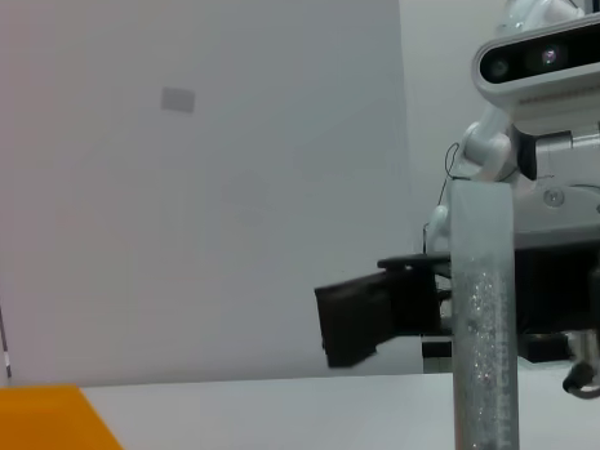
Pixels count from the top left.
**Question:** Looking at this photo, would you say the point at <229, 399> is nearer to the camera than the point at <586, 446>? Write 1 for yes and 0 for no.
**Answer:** 0

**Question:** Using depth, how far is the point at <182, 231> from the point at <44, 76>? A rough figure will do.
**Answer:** 18 centimetres

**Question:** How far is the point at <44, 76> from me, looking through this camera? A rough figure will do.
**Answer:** 71 centimetres

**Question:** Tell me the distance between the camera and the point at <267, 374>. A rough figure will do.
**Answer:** 74 centimetres

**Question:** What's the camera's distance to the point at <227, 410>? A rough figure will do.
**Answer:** 66 centimetres

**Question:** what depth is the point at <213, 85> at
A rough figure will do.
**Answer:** 69 centimetres

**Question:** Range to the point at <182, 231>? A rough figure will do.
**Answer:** 72 centimetres

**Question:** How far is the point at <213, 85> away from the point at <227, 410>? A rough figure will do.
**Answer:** 28 centimetres

